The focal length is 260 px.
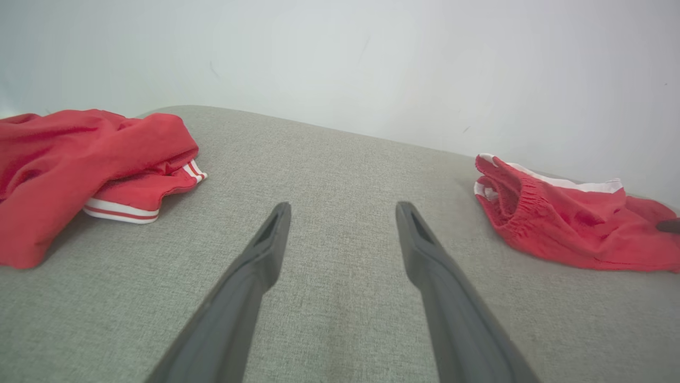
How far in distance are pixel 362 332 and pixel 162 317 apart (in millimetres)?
131

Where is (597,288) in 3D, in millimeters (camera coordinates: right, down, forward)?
(242, 80, 234)

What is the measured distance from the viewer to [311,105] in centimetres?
58.4

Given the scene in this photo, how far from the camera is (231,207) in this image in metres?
0.238

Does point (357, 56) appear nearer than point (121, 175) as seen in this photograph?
No

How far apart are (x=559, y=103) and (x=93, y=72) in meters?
1.060

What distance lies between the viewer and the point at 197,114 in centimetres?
40.3

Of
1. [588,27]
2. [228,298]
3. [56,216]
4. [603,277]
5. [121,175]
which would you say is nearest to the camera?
[228,298]

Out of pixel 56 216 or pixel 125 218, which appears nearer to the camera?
pixel 56 216

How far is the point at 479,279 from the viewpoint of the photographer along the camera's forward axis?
21.9 centimetres

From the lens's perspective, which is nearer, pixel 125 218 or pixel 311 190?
pixel 125 218

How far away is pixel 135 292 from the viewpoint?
16.9cm

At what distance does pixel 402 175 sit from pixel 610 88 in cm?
56.7

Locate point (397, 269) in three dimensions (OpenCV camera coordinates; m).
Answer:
(0.045, 0.054, 0.212)

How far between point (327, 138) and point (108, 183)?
0.891ft

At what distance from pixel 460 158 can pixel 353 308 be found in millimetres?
332

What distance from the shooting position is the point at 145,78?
0.569m

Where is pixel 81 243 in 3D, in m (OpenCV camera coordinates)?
(-0.200, 0.030, 0.187)

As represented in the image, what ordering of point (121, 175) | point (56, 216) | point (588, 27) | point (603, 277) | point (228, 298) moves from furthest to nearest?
point (588, 27) > point (603, 277) > point (121, 175) > point (56, 216) > point (228, 298)

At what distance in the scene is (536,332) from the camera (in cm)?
19.2

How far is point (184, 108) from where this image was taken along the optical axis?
44.5cm

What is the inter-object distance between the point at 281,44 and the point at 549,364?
2.041 feet

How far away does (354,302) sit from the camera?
187mm
